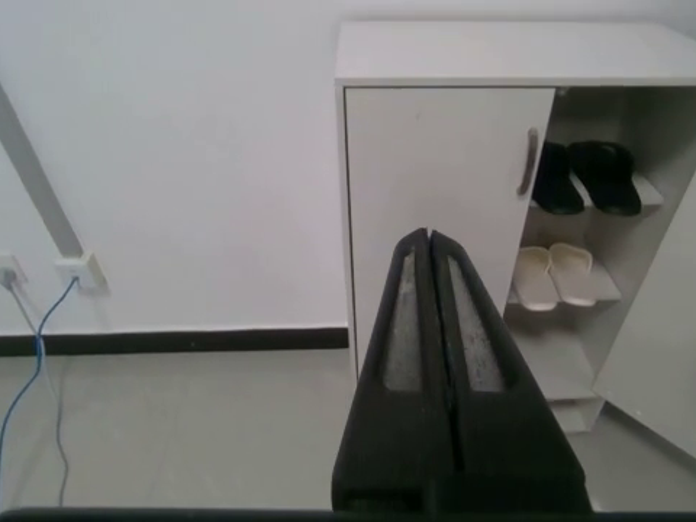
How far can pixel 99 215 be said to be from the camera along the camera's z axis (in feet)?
3.315

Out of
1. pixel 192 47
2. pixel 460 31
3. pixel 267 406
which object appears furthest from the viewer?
pixel 267 406

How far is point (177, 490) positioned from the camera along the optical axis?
40.10 inches

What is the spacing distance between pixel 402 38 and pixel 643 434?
100.0 centimetres

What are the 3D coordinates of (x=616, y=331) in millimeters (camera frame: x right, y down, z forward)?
(508, 133, 858)

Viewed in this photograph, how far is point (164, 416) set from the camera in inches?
44.98

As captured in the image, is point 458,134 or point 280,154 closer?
point 458,134

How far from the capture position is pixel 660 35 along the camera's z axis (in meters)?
0.665

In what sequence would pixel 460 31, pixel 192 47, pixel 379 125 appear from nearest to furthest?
pixel 379 125 < pixel 460 31 < pixel 192 47

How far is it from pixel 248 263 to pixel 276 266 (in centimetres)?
6.0

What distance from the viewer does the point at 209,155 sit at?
922 mm

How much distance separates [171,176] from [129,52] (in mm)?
226

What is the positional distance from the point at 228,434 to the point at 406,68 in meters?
0.890

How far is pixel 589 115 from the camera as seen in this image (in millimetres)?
850

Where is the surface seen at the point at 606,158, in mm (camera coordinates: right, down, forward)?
(438, -173, 774)

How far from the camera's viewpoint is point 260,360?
123.7 centimetres

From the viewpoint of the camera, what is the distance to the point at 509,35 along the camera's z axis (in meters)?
0.663

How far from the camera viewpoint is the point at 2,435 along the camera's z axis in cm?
112.8

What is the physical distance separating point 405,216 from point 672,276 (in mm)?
441

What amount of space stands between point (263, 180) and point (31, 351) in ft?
2.667

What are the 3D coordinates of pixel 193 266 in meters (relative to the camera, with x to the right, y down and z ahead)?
(-0.339, 0.012, 1.092)

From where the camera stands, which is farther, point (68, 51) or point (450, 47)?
point (68, 51)
